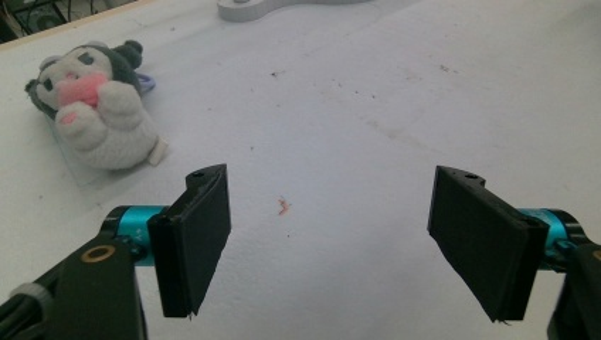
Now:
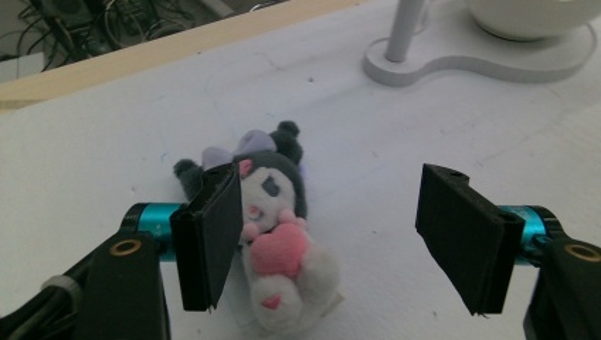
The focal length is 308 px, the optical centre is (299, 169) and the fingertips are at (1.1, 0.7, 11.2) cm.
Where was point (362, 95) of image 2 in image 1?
[215, 31]
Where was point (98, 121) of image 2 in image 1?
out of view
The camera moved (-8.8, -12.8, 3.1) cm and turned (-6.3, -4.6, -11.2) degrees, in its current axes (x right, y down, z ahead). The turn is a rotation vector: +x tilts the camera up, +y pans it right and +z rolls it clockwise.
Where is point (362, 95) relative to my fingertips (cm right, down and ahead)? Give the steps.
Match in image 1: (215, 31)
Lens distortion: small
Corrected for the turn = (215, 31) rotated by (6.3, 4.6, 11.2) degrees = (270, -21)
Shift in y = -21 - 95 = -116 px
Pixels from centre = -21 - 169 = -190 px
Depth = (focal length * move down - pixels from centre * move ahead) / shift = (308 * (-12.8) - (-190) * 3.1) / (-116) = (-3942.4 - (-589)) / (-116) = -3353.4 / (-116) = 28.9 cm
Right of the camera = (x - centre x) * depth / focal length = (362 - 299) * 28.9 / 308 = 5.9 cm
Down from the camera = (y - centre y) * depth / focal length = (95 - 169) * 28.9 / 308 = -6.9 cm
Offset = (right, down, depth) - fingertips = (5.9, -6.9, 28.9) - (1.1, 0.7, 11.2) = (4.8, -7.6, 17.7) cm
If I closed now, would that point be between the fingertips? no
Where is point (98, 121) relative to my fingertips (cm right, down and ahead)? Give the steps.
Match in image 1: out of view, so can't triangulate
Estimated depth ≈ 26.6 cm
Right of the camera ≈ -17.5 cm
Down from the camera ≈ -4.2 cm
Offset = (right, down, depth) - fingertips = (-17.5, -4.2, 26.6) - (1.1, 0.7, 11.2) = (-18.6, -4.9, 15.4) cm
If I closed now, would that point be between the fingertips? no
